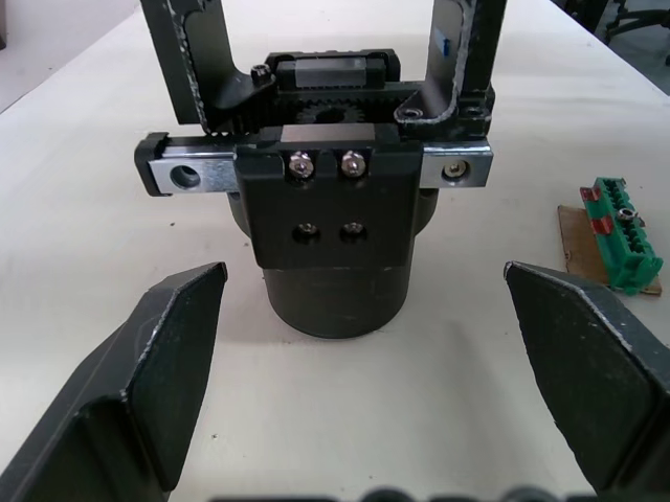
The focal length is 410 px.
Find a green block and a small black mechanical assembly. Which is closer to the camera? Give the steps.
Green block: pixel (631, 261), depth ~ 12.4 cm
Small black mechanical assembly: pixel (331, 154), depth ~ 7.5 cm
Compare the depths: 7.5 < 12.4
Closer to the camera: small black mechanical assembly
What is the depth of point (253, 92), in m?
0.097
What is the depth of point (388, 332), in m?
0.125
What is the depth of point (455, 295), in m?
0.133
